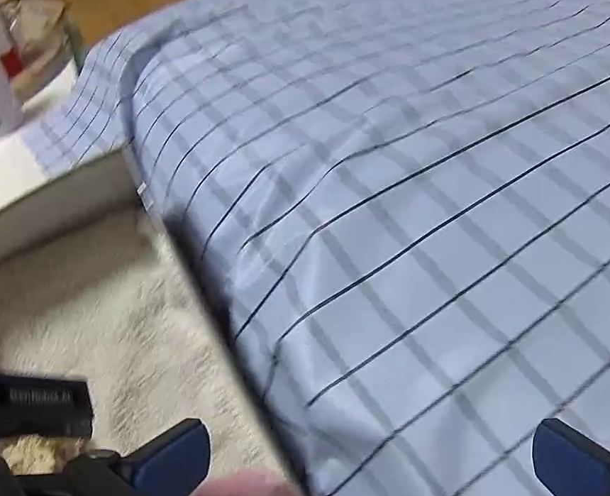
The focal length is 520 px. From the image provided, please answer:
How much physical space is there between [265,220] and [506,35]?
29.1 cm

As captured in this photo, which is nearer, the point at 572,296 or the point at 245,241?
the point at 572,296

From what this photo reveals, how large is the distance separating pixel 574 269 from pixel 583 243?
2.0 cm

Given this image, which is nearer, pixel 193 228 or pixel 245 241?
pixel 245 241

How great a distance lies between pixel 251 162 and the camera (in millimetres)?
358

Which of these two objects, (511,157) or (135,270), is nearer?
(511,157)

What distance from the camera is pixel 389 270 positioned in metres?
0.278

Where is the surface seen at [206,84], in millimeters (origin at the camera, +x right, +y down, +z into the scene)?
(-88, -142, 444)

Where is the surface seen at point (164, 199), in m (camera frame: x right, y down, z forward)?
(-0.111, -0.039, 0.407)

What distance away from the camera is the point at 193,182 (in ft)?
1.247

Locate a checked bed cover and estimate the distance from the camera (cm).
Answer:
(504, 126), 32.9 cm

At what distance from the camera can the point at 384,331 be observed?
25.8cm

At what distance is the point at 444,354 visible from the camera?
0.242 meters

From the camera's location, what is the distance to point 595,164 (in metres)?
0.292

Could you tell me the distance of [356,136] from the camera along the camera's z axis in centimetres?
34.2

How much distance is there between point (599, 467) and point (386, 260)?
201 mm

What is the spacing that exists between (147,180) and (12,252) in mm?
131

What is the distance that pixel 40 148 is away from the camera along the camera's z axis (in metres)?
0.594
